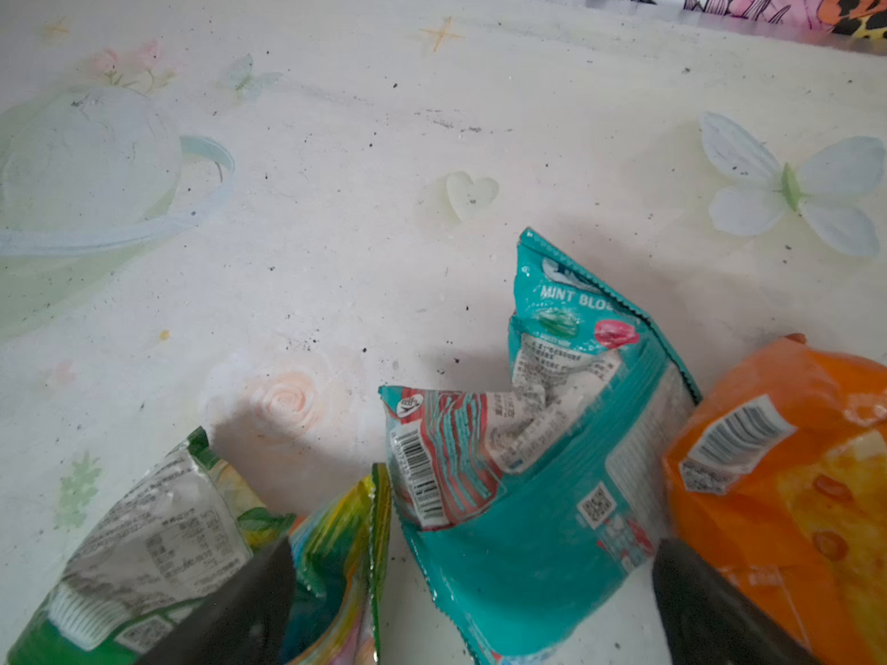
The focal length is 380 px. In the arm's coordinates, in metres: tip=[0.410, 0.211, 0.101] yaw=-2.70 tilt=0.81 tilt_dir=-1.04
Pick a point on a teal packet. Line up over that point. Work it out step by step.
Teal packet: pixel (528, 487)
Going straight down, the gripper lands at: (480, 542)
Error right in the picture ≈ 0.017 m
Error up in the picture ≈ 0.016 m
Picture right, in the arm's axes = (cos(yaw), sin(yaw)) = (cos(-2.70), sin(-2.70)) = (-0.904, -0.427)
Picture up, in the arm's axes = (-sin(yaw), cos(yaw)) = (0.427, -0.904)
Move = error right · picture right + error up · picture up = 0.017 · (-0.904, -0.427) + 0.016 · (0.427, -0.904) = (-0.009, -0.022) m
Target = tip + move = (0.410, 0.211) + (-0.009, -0.022) = (0.401, 0.189) m
Distance to move = √((-0.009)² + (-0.022)²) = 0.024 m
Lined up before moving (within 0.02 m)? 0.024 ≥ 0.02, so no
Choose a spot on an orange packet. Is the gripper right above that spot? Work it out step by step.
Orange packet: pixel (822, 470)
Going straight down, the gripper lands at: (480, 542)
Error right in the picture ≈ 0.114 m
Error up in the picture ≈ 0.021 m
Picture right, in the arm's axes = (cos(yaw), sin(yaw)) = (cos(-2.70), sin(-2.70)) = (-0.904, -0.427)
Picture up, in the arm's axes = (-sin(yaw), cos(yaw)) = (0.427, -0.904)
Move = error right · picture right + error up · picture up = 0.114 · (-0.904, -0.427) + 0.021 · (0.427, -0.904) = (-0.094, -0.068) m
Target = tip + move = (0.410, 0.211) + (-0.094, -0.068) = (0.316, 0.143) m
Distance to move = √((-0.094)² + (-0.068)²) = 0.116 m
Lined up (within 0.02 m)? 0.116 ≥ 0.02, so no
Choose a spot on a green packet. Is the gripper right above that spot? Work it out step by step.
Green packet: pixel (185, 530)
Going straight down, the gripper lands at: (480, 542)
Error right in the picture ≈ -0.112 m
Error up in the picture ≈ 0.003 m
Picture right, in the arm's axes = (cos(yaw), sin(yaw)) = (cos(-2.70), sin(-2.70)) = (-0.904, -0.427)
Picture up, in the arm's axes = (-sin(yaw), cos(yaw)) = (0.427, -0.904)
Move = error right · picture right + error up · picture up = -0.112 · (-0.904, -0.427) + 0.003 · (0.427, -0.904) = (0.103, 0.045) m
Target = tip + move = (0.410, 0.211) + (0.103, 0.045) = (0.513, 0.256) m
Distance to move = √(0.103² + 0.045²) = 0.112 m
Lined up (within 0.02 m)? 0.112 ≥ 0.02, so no
